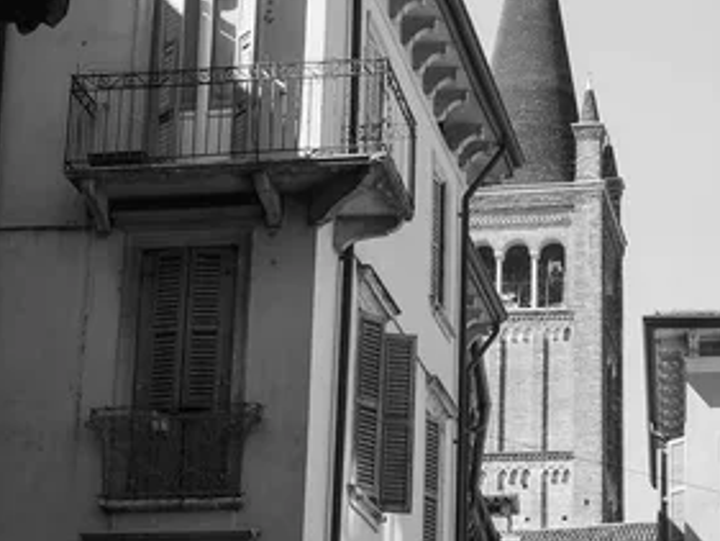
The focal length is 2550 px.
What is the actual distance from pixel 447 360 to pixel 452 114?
2.90 meters

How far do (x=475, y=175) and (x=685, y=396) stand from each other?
6.02m

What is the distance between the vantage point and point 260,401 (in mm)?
23388

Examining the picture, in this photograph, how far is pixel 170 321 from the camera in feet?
78.3

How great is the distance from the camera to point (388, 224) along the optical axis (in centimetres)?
2384

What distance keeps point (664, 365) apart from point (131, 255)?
541 inches

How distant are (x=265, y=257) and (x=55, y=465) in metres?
2.74

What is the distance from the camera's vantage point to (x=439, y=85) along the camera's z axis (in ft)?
95.8

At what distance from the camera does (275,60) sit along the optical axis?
79.4ft

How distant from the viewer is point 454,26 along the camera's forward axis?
92.3 ft

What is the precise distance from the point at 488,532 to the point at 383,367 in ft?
47.2

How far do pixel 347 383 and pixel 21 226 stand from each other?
11.3 feet

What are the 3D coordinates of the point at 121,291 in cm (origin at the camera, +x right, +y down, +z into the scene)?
(-224, 19, 2395)

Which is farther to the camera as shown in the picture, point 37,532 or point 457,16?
point 457,16

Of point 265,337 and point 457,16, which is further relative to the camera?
point 457,16

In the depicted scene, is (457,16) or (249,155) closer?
(249,155)

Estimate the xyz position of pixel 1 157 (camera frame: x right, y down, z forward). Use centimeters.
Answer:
(-344, -108, 2454)

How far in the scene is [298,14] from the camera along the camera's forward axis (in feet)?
80.0

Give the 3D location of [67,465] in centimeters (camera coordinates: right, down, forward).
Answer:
(-271, 181, 2361)

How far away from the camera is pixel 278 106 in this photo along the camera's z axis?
2386cm

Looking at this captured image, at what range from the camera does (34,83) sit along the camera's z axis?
2478cm
